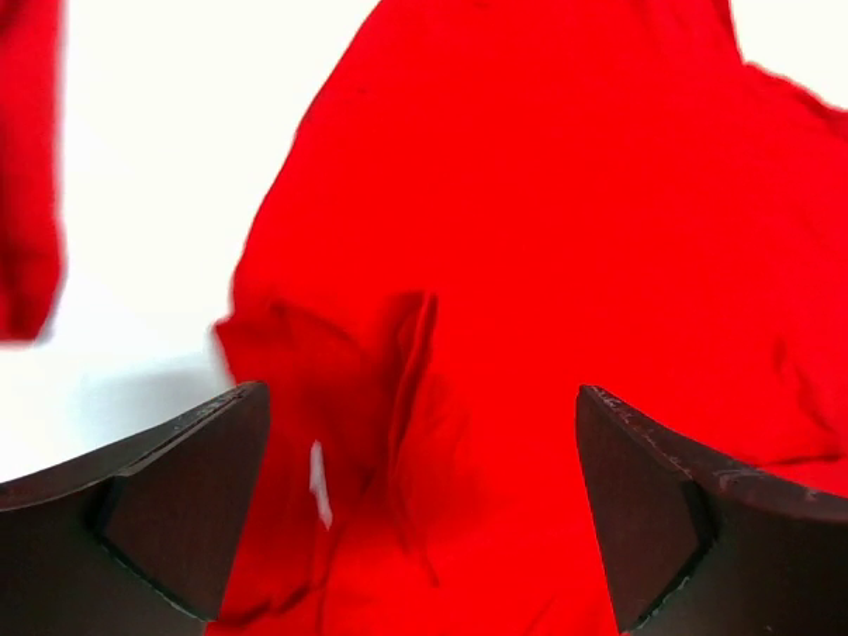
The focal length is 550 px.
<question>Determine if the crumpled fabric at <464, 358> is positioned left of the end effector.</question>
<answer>no</answer>
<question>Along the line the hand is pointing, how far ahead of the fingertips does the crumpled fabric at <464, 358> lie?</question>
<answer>7.9 centimetres</answer>
